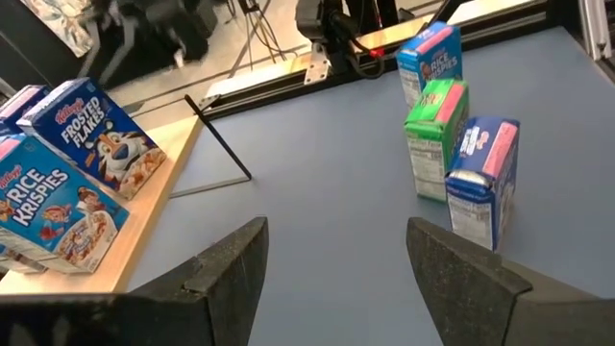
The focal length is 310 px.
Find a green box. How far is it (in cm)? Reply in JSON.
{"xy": [436, 119], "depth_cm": 28.8}
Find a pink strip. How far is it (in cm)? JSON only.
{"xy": [506, 133], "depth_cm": 24.7}
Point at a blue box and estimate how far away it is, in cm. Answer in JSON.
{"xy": [430, 53], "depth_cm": 37.8}
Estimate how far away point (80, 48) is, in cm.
485.8
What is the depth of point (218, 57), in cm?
341.8
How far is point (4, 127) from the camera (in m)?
0.34
